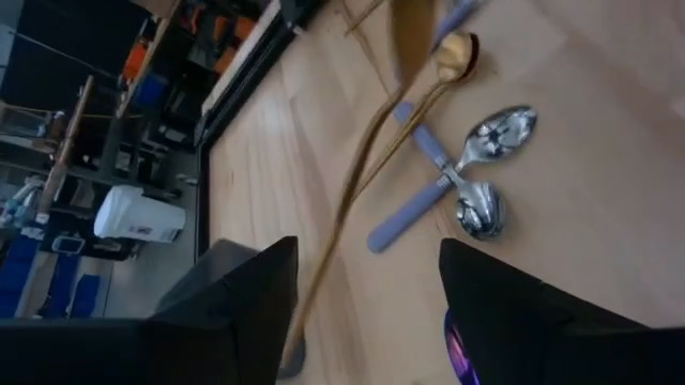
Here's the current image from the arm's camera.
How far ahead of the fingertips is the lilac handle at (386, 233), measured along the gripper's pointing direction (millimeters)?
Close to 171 millimeters.
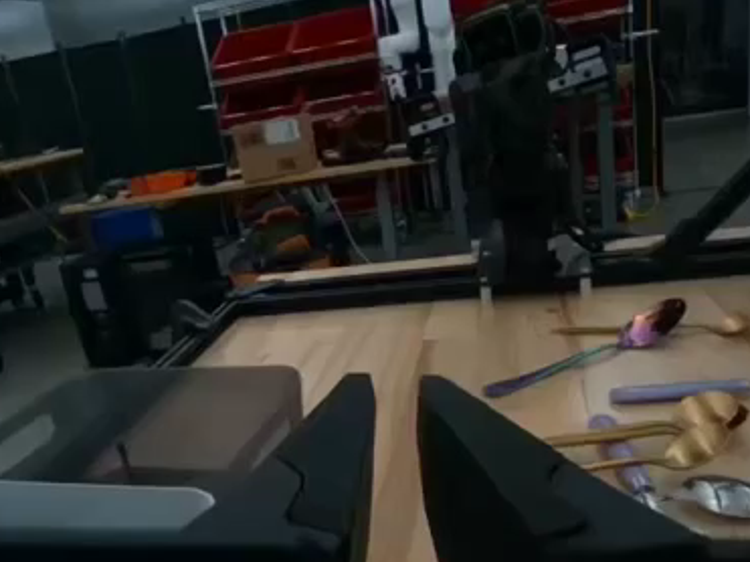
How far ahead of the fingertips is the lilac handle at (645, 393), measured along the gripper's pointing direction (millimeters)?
Close to 336 millimeters.
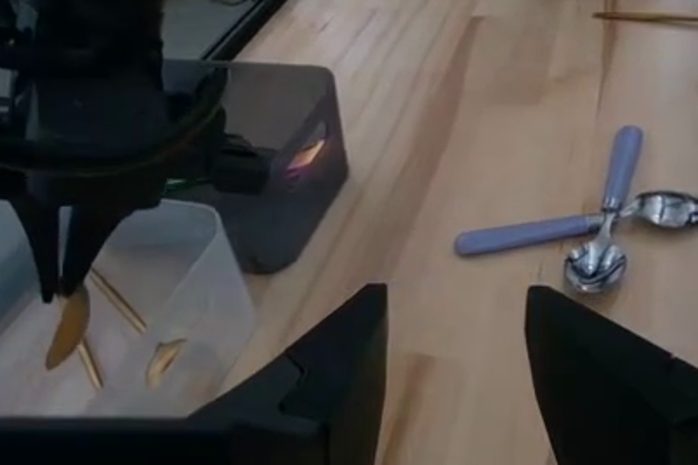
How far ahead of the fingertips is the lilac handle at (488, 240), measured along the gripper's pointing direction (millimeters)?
Close to 243 millimeters.
